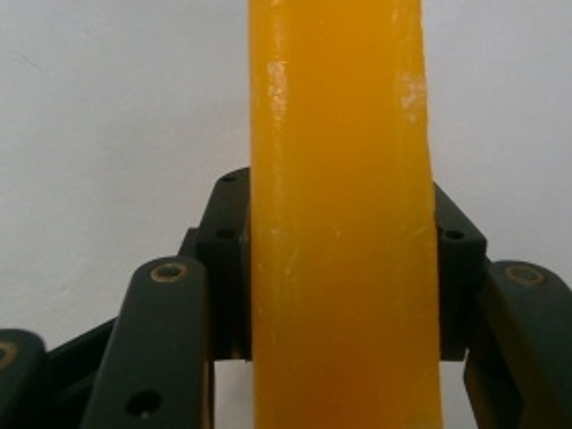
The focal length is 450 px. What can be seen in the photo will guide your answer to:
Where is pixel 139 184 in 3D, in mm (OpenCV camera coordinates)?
(-45, -9, 139)

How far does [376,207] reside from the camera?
0.245ft

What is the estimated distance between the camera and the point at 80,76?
0.14m

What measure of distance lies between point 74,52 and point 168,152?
1.81 inches

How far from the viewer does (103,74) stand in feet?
0.47

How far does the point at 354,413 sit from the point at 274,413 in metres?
0.01

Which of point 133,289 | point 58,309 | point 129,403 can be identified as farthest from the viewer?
point 58,309

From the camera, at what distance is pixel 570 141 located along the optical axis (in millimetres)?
138

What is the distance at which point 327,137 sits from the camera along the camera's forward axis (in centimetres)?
7.5

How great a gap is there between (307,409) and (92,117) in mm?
113

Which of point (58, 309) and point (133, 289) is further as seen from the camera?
point (58, 309)

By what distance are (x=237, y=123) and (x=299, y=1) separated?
0.221 feet

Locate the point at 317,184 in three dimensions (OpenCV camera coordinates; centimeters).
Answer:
(0.5, -0.5, 7.5)

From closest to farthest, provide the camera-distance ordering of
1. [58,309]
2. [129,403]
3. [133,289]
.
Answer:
[129,403] → [133,289] → [58,309]

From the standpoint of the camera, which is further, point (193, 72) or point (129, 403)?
point (193, 72)

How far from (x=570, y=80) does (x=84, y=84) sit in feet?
0.51

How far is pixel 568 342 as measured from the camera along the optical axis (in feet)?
0.20

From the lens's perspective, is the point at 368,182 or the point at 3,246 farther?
the point at 3,246

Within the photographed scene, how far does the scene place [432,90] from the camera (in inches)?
5.56

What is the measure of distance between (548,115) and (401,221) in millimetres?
97

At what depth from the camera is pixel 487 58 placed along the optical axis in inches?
5.58

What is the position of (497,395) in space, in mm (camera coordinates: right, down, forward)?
(35, 30, 73)

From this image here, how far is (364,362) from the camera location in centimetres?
7.4
